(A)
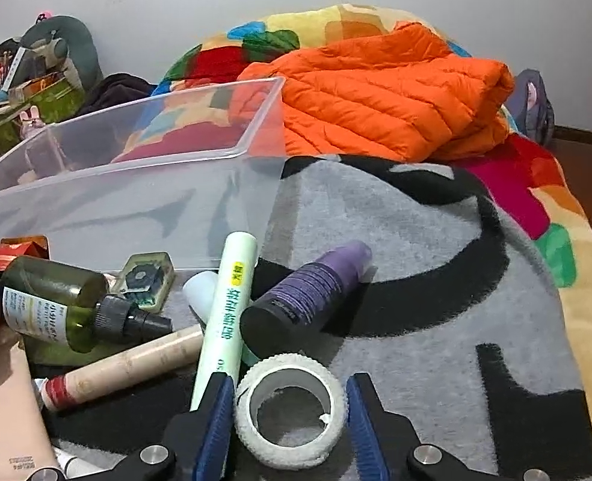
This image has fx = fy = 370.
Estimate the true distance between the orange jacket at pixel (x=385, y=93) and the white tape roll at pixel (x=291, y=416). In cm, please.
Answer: roughly 46.2 centimeters
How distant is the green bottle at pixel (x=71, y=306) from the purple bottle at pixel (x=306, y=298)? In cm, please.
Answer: roughly 10.5 centimeters
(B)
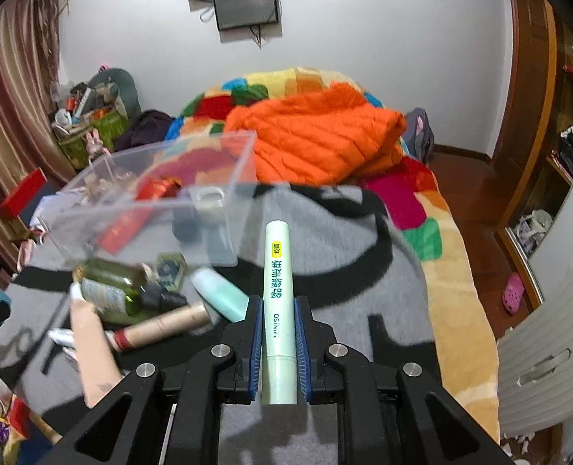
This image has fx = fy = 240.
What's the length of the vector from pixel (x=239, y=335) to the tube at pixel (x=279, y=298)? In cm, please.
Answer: Estimated: 3.3 centimeters.
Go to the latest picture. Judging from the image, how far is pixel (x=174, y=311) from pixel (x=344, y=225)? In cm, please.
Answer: Roughly 17.7 centimeters in a straight line.
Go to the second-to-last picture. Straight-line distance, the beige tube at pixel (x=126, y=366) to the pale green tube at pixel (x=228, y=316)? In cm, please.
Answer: Looks like 5.1 centimeters.
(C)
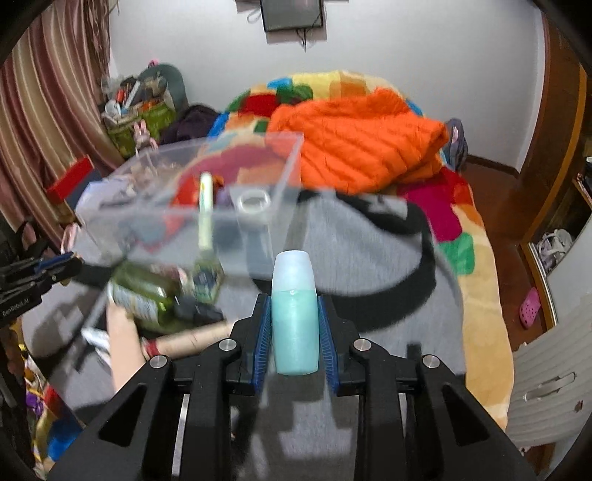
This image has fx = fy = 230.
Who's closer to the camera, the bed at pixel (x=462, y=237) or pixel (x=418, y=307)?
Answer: That would be pixel (x=418, y=307).
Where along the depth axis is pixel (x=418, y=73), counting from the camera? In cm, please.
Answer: The depth is 107.6 centimeters.
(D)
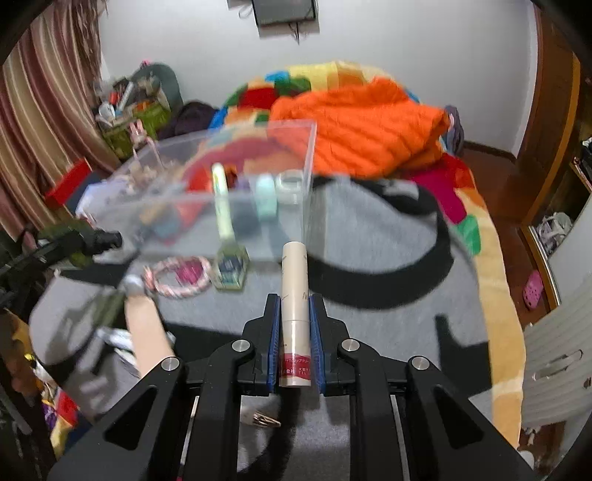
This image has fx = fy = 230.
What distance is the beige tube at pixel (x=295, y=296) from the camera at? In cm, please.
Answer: Looks like 11.4 centimeters.
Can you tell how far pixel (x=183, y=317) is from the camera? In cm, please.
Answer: Depth: 16.8 centimeters.
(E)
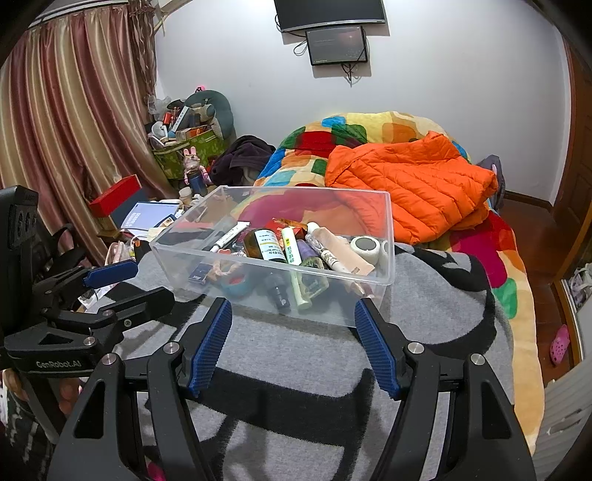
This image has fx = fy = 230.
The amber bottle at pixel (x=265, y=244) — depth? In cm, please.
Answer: About 24.8 centimeters from the camera.
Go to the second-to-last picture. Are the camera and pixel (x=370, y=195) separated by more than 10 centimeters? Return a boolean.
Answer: True
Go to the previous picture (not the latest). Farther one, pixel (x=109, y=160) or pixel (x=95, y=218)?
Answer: Pixel (x=109, y=160) is further.
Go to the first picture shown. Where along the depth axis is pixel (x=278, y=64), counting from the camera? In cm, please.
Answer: The camera is 60.7 centimeters from pixel (x=278, y=64).
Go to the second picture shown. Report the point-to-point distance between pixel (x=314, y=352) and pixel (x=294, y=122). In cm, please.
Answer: Somewhere around 55.1 centimeters.
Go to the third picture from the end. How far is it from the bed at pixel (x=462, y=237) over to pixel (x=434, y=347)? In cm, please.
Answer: My estimate is 34.3 centimeters.
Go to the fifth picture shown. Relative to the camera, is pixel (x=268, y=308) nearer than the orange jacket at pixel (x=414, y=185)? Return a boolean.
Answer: True
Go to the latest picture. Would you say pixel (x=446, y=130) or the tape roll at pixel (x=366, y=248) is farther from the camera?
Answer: My answer is pixel (x=446, y=130).
